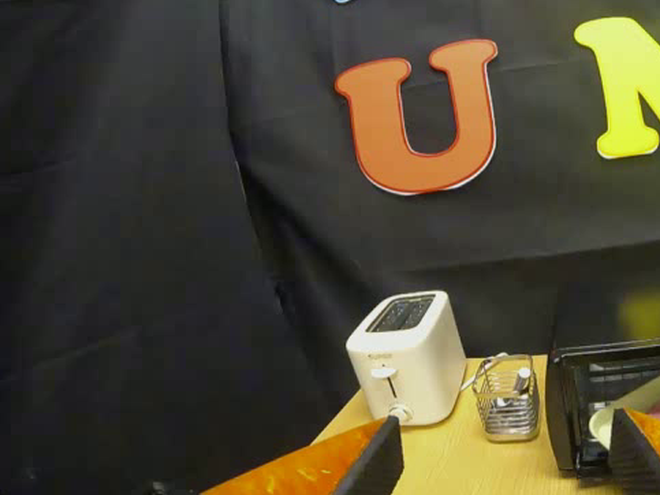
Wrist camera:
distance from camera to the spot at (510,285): 0.689 m.
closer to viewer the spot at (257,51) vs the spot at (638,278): The spot at (638,278).
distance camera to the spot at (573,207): 0.615 m.
